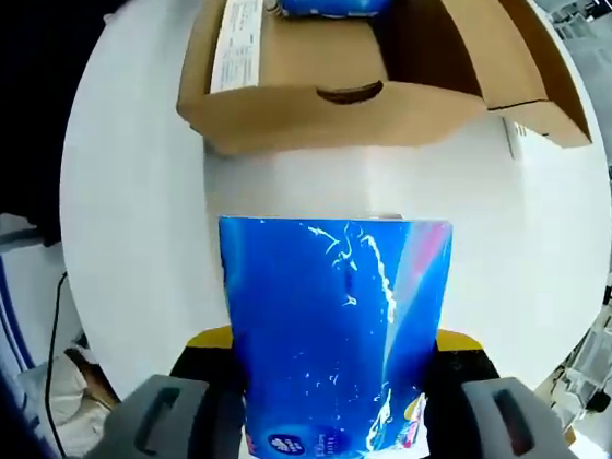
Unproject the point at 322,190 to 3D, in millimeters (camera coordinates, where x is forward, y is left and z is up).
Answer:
(176, -13, 30)

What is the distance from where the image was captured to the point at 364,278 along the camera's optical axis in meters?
0.071

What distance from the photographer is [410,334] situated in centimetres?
7.1

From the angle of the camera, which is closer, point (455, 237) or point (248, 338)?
point (248, 338)

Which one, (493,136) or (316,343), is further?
(493,136)

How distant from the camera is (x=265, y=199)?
0.579ft

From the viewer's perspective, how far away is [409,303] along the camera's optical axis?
0.231 feet

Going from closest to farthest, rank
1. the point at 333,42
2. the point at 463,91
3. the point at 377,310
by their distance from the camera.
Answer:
the point at 377,310
the point at 463,91
the point at 333,42

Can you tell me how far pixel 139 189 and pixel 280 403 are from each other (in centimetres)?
20.9

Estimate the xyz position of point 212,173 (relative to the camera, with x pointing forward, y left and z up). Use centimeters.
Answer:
(17.5, 7.7, 4.6)

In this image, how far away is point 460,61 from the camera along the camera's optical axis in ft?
0.289

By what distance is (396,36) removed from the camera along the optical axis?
0.482 ft

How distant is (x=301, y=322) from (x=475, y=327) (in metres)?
0.230

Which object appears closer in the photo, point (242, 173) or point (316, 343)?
point (316, 343)

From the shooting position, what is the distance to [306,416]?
0.071 meters

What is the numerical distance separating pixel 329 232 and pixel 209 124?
0.083 meters

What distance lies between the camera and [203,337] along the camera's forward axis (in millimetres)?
88

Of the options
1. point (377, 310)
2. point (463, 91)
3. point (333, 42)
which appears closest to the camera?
point (377, 310)

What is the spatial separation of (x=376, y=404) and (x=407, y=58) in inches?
9.47

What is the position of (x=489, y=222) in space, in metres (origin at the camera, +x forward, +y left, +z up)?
(0.178, -0.182, 0.007)

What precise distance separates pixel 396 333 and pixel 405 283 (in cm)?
1.9

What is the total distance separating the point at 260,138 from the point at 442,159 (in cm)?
15.5

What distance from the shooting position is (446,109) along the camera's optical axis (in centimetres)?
9.6
